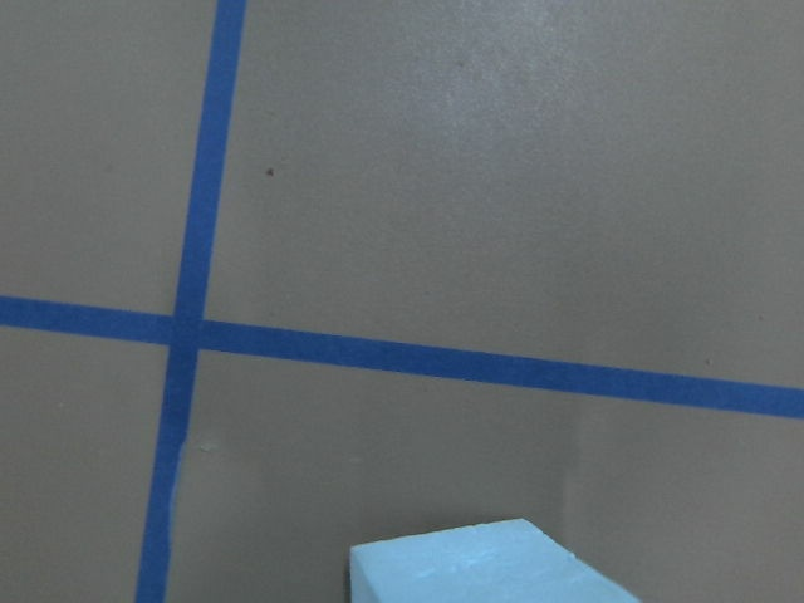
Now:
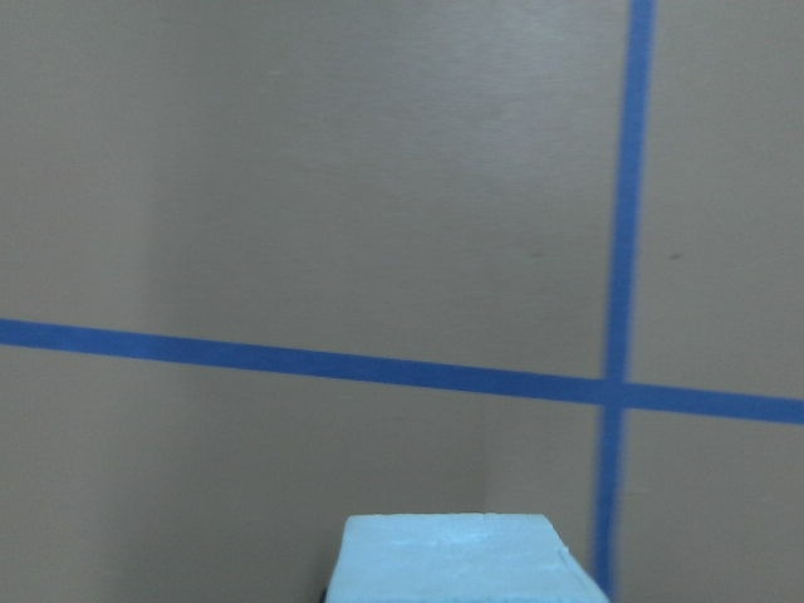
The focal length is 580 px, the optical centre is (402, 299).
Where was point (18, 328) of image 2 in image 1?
out of view
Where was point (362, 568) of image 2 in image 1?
out of view
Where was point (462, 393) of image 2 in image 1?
[60, 335]
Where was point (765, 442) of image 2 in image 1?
[415, 393]
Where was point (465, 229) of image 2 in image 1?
[64, 144]
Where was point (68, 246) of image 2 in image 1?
out of view
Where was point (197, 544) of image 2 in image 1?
out of view
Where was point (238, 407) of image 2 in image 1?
out of view
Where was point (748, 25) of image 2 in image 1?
out of view
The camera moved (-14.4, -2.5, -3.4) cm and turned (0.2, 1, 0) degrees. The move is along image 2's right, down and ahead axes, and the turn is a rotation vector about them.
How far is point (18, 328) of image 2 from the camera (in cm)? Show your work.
In image 1: out of view, so can't triangulate
Estimated depth ≈ 22.9 cm
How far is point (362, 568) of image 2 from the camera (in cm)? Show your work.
In image 1: out of view, so can't triangulate
Estimated depth ≈ 14.3 cm
